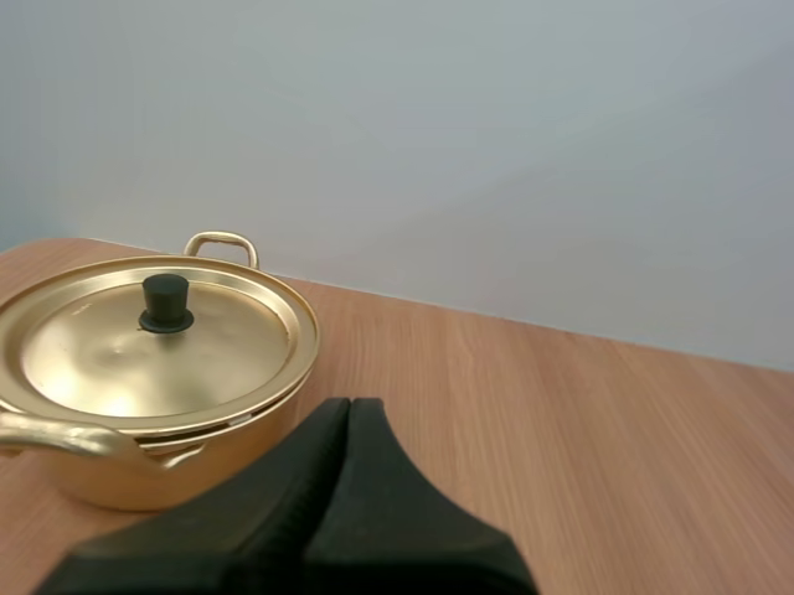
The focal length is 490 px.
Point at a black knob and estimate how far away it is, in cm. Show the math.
Pixel: (165, 301)
Edge pixels: (166, 273), (166, 332)
Span in the image = 332 - 273 = 59 px
Actual span ≈ 3.2 cm
Distance from the camera = focal length * actual span / span in the image = 490 * 3.2 / 59 = 26.6 cm
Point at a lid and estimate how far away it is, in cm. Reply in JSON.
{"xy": [150, 353], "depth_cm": 23.9}
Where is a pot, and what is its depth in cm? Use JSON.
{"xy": [138, 434], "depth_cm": 19.6}
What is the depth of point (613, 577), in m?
0.264
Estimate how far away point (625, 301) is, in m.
0.499
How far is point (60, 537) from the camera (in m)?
0.227
